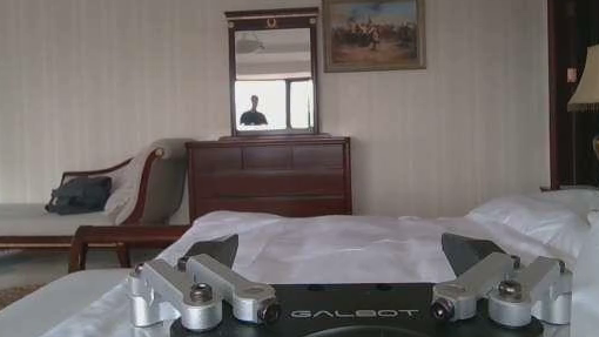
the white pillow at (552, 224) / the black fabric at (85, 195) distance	3.00 meters.
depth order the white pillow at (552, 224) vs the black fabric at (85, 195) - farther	The black fabric.
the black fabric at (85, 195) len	0.39 meters.
